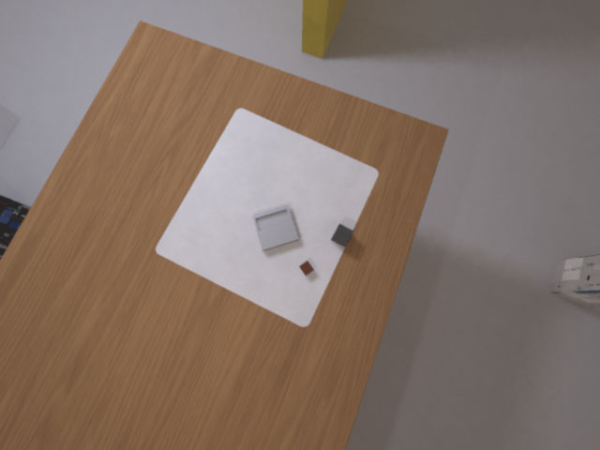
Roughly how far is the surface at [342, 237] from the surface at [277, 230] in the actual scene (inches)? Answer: 6.6 in
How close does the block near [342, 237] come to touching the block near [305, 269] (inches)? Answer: 3.3 in
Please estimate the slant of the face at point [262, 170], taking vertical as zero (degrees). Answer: 90°
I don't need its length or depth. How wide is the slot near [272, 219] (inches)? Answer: 1.4 in
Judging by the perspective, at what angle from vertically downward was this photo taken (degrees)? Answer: 13°
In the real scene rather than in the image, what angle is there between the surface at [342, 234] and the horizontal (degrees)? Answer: 1°
